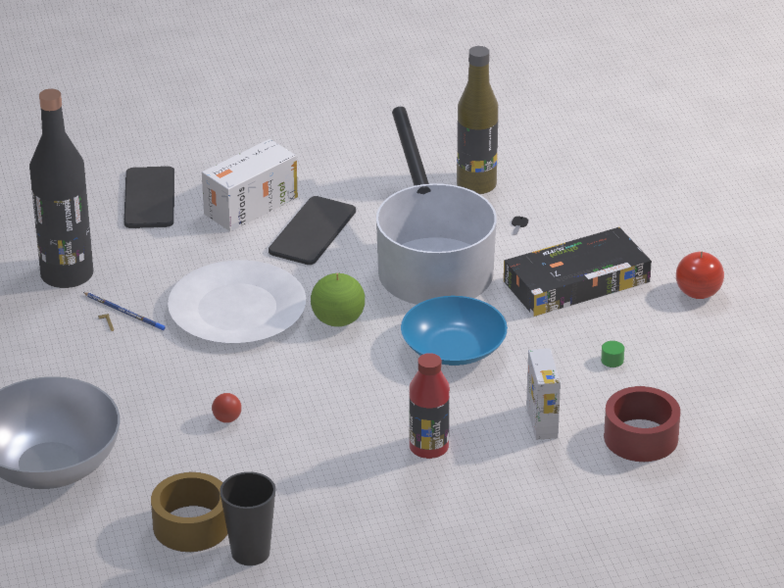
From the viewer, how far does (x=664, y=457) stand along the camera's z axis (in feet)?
11.40

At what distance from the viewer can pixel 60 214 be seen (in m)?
3.70

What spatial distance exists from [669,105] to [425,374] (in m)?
0.93

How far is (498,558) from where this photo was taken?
3.32m

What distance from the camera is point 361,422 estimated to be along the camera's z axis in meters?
3.53

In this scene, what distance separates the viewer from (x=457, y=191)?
150.09 inches

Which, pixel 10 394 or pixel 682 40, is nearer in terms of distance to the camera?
pixel 10 394

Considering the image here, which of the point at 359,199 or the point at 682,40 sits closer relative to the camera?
the point at 359,199

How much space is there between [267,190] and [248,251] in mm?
108

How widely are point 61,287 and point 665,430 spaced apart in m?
0.91

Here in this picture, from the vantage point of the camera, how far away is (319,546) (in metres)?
3.34

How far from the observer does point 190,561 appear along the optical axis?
3.32 m

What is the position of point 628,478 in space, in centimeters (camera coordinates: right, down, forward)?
(30.6, 23.9, 344.1)

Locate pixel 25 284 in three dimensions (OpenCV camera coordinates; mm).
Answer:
(-521, -13, 3784)

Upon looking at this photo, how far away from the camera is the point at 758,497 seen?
3.41 meters

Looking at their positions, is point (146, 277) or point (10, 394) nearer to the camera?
point (10, 394)

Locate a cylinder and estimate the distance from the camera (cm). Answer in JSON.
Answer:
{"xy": [612, 354], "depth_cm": 361.3}

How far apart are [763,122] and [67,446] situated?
126.8 centimetres
